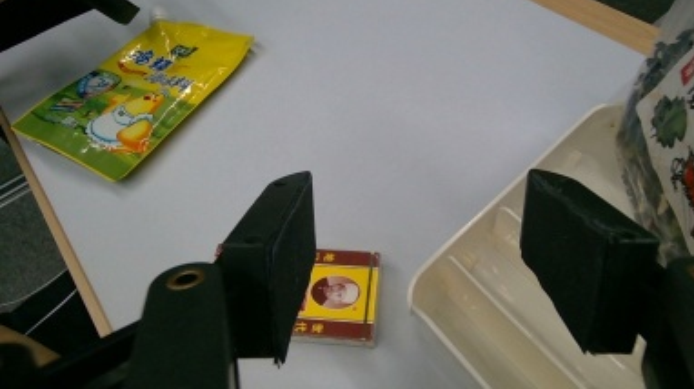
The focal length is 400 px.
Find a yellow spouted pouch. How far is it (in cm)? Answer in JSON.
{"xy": [106, 120], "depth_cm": 36.0}
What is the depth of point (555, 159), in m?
0.289
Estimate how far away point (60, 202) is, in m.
0.343
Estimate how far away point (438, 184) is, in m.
0.327
